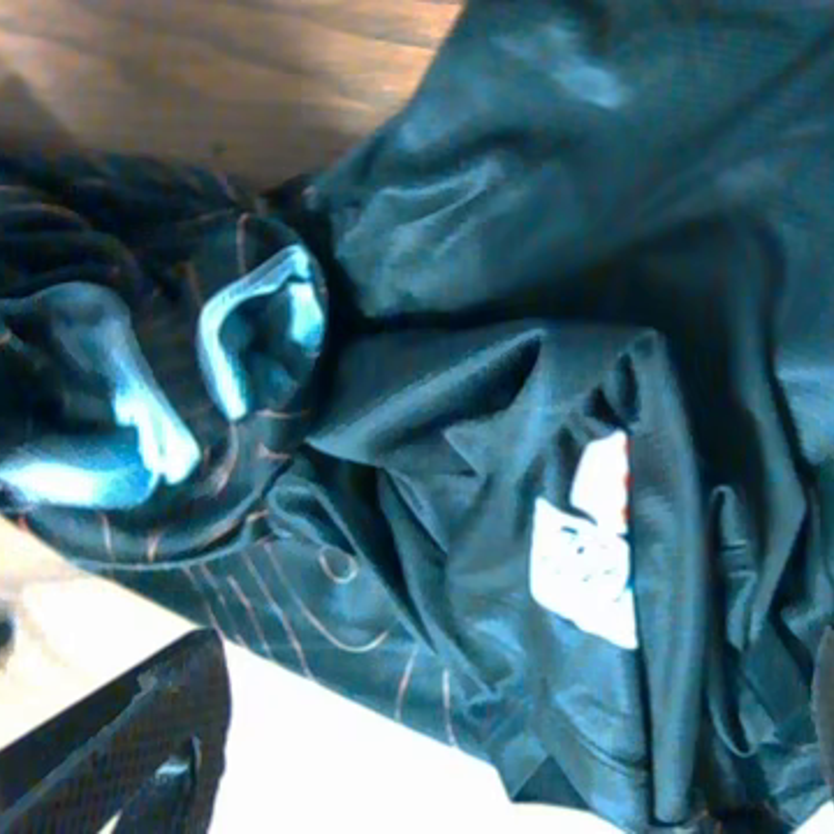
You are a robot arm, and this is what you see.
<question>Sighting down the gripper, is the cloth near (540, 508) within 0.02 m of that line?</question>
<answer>No</answer>
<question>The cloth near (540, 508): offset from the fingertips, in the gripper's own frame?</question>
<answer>0.006 m right / 0.036 m down / 0.102 m forward</answer>
